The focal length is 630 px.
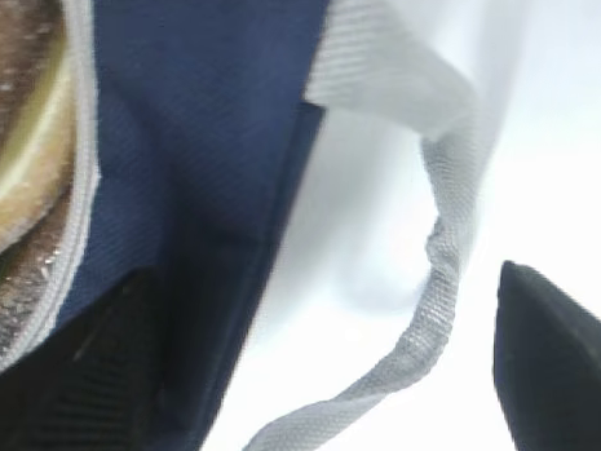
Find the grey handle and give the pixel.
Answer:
[438, 229]

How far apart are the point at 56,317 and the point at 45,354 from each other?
0.054 meters

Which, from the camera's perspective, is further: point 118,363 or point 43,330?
point 43,330

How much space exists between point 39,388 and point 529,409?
73mm

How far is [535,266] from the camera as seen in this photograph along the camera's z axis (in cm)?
23.1

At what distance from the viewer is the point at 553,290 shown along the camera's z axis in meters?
0.106

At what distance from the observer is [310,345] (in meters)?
0.255

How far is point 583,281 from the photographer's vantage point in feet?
0.746

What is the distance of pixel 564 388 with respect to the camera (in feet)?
0.296

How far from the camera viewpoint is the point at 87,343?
9.2 centimetres

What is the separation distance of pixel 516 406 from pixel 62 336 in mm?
74

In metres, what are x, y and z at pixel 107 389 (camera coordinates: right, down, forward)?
(-0.028, 0.024, 0.096)

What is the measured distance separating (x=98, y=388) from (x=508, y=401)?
68 millimetres

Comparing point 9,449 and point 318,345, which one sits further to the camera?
point 318,345

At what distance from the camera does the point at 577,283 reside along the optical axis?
0.228 m

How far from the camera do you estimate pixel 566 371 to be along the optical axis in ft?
0.293

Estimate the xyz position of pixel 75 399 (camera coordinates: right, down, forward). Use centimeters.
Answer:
(-2.9, 2.2, 8.5)
